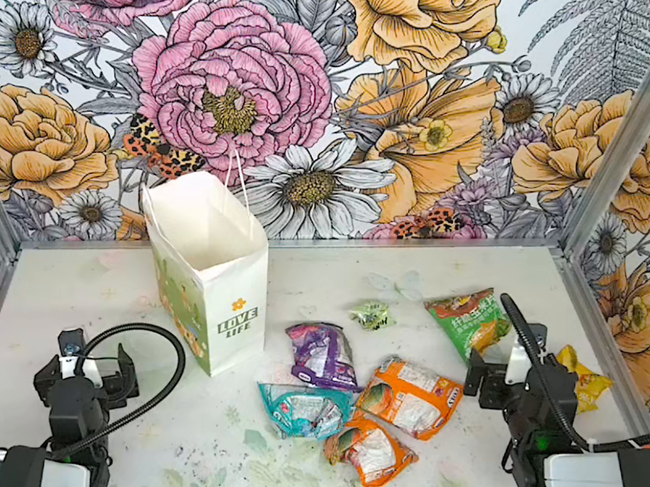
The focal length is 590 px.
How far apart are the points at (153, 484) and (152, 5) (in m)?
0.735
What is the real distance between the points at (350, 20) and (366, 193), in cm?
34.8
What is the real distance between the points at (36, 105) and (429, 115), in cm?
68.9
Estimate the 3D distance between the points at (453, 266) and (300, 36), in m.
0.549
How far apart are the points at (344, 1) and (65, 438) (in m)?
0.746
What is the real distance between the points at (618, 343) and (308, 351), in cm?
61.1
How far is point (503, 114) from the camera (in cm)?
104.6
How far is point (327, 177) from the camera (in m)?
1.151
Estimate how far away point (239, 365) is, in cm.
104.3
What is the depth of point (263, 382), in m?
1.024
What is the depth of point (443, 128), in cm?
106.9
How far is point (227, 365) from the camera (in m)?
1.035
